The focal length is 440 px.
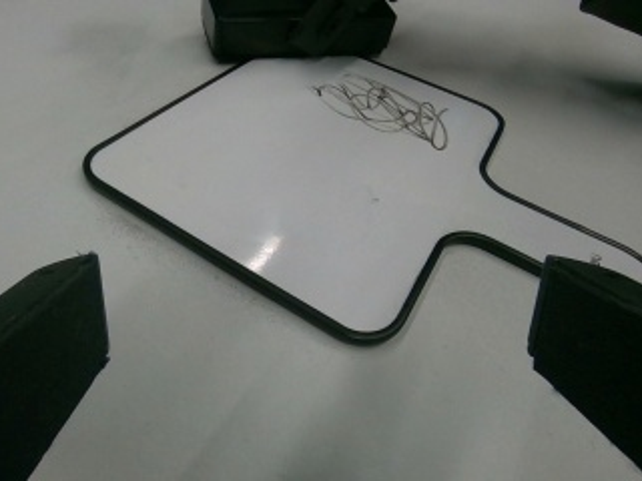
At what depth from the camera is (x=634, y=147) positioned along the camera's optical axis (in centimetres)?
29.2

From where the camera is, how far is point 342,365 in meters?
0.157

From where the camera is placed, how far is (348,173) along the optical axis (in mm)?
224

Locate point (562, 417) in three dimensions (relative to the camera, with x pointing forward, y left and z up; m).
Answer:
(0.160, -0.084, -0.062)

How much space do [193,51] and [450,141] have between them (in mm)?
178

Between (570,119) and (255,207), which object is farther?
(570,119)

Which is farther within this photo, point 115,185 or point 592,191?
point 592,191

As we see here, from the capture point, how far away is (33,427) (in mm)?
61

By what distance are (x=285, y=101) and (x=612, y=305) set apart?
21.6 cm

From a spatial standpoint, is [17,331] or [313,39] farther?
[313,39]

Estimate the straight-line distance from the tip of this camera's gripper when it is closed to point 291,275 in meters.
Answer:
0.063

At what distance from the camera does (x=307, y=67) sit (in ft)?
0.947

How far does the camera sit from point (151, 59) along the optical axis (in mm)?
273

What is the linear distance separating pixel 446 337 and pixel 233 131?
14.7cm

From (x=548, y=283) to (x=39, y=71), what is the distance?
0.288 m

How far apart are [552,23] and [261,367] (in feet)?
1.409

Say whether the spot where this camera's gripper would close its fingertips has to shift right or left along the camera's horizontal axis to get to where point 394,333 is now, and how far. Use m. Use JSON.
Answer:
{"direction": "right", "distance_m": 0.029}

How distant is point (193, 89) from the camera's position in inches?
9.84

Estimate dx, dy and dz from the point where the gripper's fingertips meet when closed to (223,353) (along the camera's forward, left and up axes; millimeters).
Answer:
(37, 33, -33)

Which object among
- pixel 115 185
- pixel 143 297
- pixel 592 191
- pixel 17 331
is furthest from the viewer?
pixel 592 191

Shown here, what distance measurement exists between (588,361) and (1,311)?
97 millimetres

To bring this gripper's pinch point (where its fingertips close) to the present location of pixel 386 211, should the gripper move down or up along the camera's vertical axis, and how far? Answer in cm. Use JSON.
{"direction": "up", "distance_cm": 2.1}

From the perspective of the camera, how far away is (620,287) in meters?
0.078

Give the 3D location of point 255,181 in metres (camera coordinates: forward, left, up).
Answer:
(0.208, 0.032, 0.028)

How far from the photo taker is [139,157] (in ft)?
0.674

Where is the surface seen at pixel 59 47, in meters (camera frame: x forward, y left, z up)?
(0.267, 0.170, 0.126)

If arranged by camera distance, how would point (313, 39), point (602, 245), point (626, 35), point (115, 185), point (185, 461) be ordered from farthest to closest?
1. point (626, 35)
2. point (313, 39)
3. point (602, 245)
4. point (115, 185)
5. point (185, 461)
